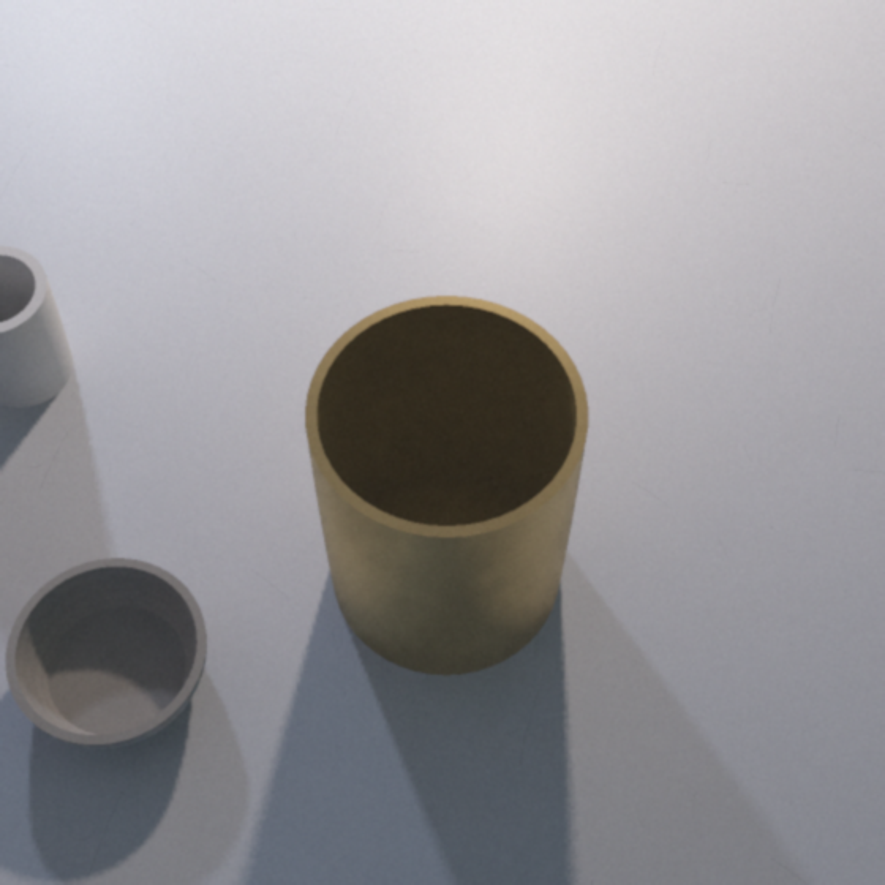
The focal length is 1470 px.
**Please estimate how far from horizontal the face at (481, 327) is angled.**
90°.

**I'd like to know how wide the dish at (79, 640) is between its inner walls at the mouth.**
7.0 centimetres.

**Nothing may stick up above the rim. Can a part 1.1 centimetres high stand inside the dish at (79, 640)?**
Yes.

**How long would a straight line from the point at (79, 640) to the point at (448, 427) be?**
17.1 centimetres.

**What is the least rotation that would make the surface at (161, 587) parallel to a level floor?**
75°.

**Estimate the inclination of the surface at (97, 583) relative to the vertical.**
17°.

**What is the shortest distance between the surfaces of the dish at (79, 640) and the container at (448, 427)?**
5.2 centimetres.

